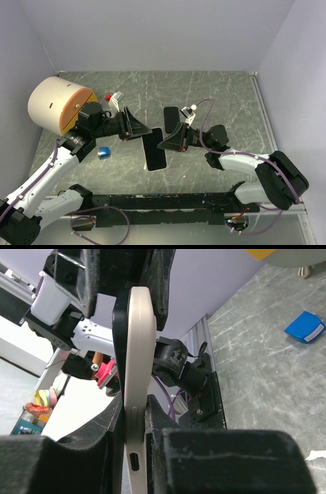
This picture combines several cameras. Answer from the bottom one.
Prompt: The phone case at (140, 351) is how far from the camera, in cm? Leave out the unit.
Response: 10.1

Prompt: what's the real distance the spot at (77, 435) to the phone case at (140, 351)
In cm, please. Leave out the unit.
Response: 4.5

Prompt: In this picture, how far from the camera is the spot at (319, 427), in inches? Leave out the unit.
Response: 11.3

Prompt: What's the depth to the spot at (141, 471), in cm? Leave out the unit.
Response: 13.8

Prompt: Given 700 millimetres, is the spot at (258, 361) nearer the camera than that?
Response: Yes

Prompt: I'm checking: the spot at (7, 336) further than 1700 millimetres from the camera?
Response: Yes

